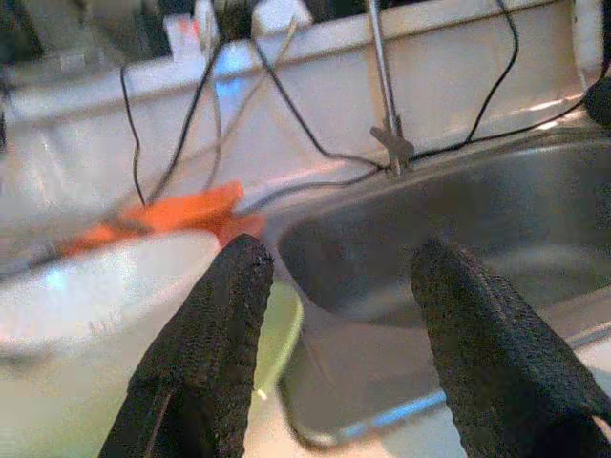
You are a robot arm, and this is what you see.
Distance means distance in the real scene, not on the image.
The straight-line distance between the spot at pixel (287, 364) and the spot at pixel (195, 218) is 20.0 centimetres.
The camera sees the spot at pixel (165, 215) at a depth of 46.5 centimetres.
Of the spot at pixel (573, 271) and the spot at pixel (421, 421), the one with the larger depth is the spot at pixel (573, 271).
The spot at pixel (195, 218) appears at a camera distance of 35.5 centimetres.
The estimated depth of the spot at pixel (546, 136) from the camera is 57.9 centimetres.
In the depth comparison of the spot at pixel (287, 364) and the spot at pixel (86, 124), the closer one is the spot at pixel (287, 364).
